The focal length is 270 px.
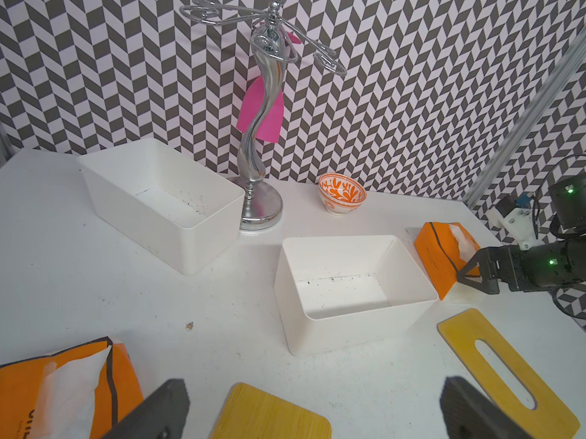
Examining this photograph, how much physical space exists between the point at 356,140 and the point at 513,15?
1.301 ft

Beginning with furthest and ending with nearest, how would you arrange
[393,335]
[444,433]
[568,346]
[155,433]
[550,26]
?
1. [550,26]
2. [568,346]
3. [393,335]
4. [444,433]
5. [155,433]

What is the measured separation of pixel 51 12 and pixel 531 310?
1.021m

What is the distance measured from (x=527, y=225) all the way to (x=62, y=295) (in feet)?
2.209

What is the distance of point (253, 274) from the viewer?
450mm

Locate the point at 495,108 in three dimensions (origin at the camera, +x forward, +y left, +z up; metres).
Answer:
(0.711, -0.542, 0.279)

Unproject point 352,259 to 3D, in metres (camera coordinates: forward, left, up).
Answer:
(0.471, -0.108, -0.070)

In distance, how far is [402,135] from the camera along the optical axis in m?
0.711

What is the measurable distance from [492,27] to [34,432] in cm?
91.3

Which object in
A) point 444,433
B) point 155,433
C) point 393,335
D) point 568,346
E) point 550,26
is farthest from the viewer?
point 550,26

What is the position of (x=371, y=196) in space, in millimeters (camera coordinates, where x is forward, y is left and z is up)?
(736, -220, 57)

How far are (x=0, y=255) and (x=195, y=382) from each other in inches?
12.70

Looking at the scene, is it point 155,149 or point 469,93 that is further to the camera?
point 469,93

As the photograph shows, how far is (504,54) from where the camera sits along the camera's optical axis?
24.78 inches

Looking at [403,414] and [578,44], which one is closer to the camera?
[403,414]

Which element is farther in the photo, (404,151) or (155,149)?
(404,151)

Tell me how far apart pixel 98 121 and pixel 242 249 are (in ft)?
1.279

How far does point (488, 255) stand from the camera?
0.403 m

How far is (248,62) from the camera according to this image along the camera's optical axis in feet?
1.812

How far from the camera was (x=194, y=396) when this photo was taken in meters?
0.299

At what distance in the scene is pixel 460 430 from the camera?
7.3cm

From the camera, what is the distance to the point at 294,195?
66.1 centimetres

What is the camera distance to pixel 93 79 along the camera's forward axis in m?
0.524
